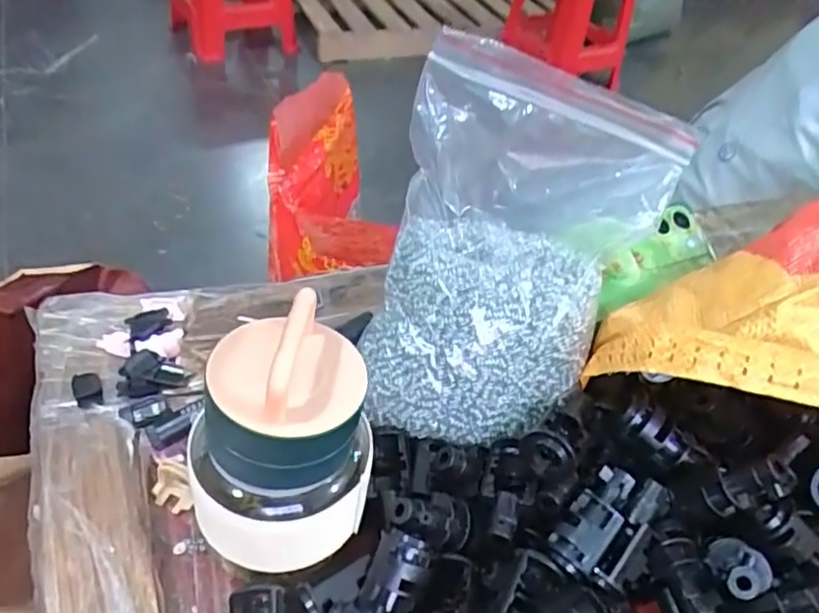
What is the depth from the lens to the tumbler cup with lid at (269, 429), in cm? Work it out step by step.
Opposite edges: (301, 289), (301, 570)
True size parallel to the image plane ≈ 11.5 cm
Size in pixels = 570 - 289 = 281 px
Focal length ≈ 630 px
Depth = focal length × true size / size in pixels = 630 × 11.5 / 281 = 25.8 cm
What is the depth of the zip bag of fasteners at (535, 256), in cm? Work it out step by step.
Opposite edges: (572, 76), (418, 437)
True size parallel to the image plane ≈ 20.3 cm
Size in pixels = √((572 - 418)² + (437 - 76)²) = 392 px
Depth = focal length × true size / size in pixels = 630 × 20.3 / 392 = 32.6 cm
